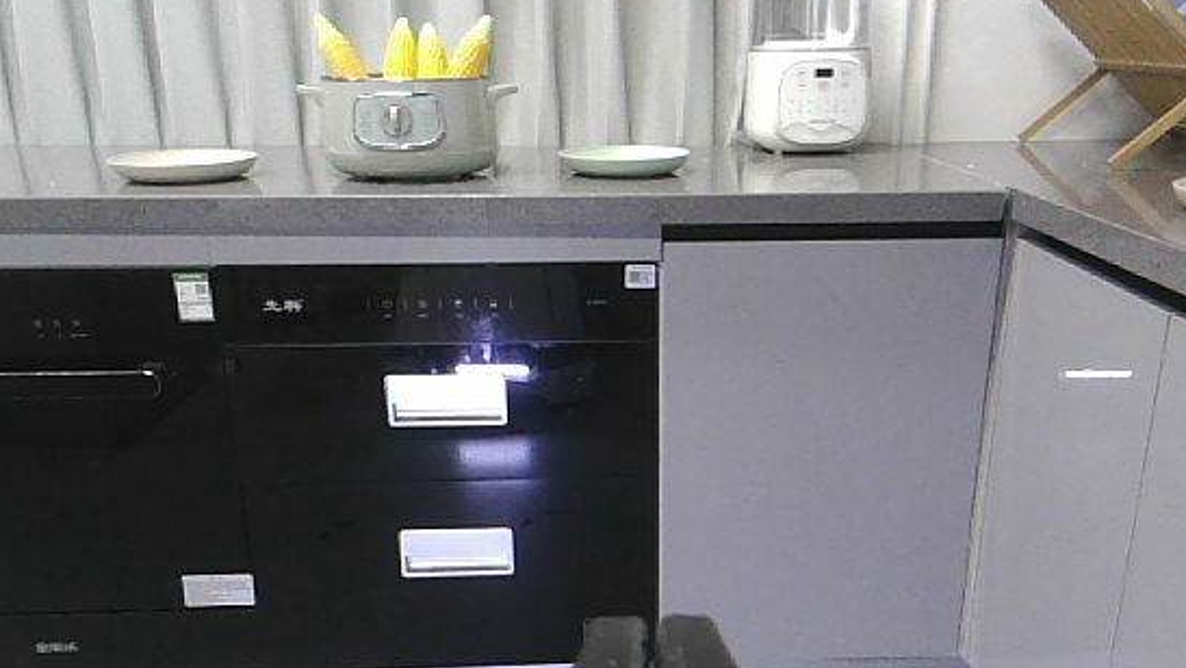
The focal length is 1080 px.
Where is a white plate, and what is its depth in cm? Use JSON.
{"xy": [174, 163], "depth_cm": 154.2}
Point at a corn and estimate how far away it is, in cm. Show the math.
Pixel: (343, 59)
Endpoints: (314, 18), (353, 76)
Size in pixels = sqrt((353 - 314)**2 + (76 - 18)**2) = 70 px
True size ~ 9.7 cm
Distance = focal length * true size / size in pixels = 1080 * 9.7 / 70 = 149.7 cm
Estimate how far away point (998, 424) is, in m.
1.492
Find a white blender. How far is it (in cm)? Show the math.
Pixel: (811, 55)
Endpoints: (753, 46), (868, 46)
Size in pixels = 868 - 753 = 115 px
True size ~ 18.8 cm
Distance = focal length * true size / size in pixels = 1080 * 18.8 / 115 = 176.6 cm
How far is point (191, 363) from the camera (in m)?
1.460
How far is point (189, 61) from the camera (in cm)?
191.8
